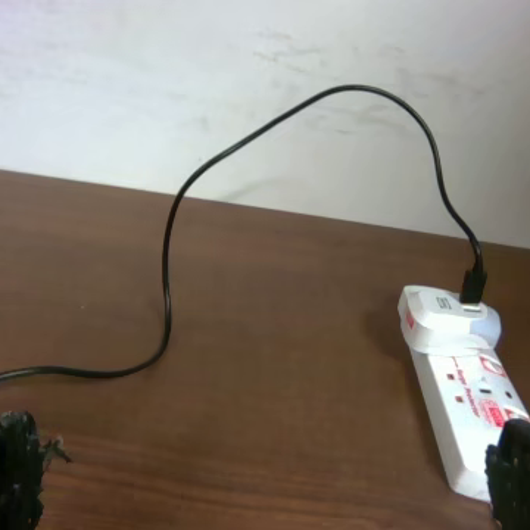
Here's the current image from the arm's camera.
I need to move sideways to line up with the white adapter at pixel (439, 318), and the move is twelve centimetres to the right.
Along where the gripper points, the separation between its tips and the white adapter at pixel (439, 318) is twenty-four centimetres.
